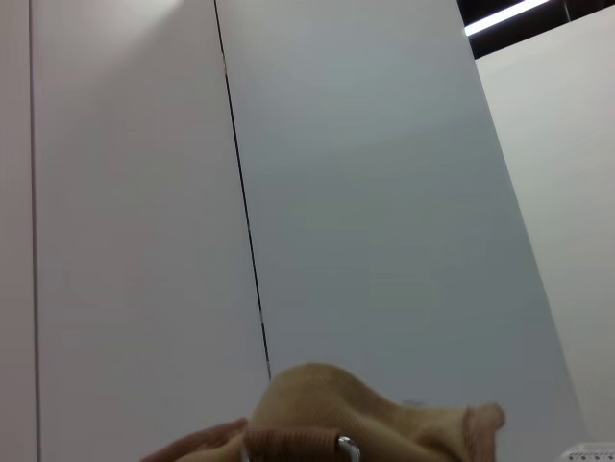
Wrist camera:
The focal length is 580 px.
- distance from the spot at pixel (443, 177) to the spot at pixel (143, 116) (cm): 41
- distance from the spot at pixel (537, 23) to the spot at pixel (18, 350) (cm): 344
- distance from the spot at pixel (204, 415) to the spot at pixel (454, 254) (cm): 37
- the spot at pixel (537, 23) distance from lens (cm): 330
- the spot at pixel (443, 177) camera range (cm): 80
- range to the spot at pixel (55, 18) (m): 0.67
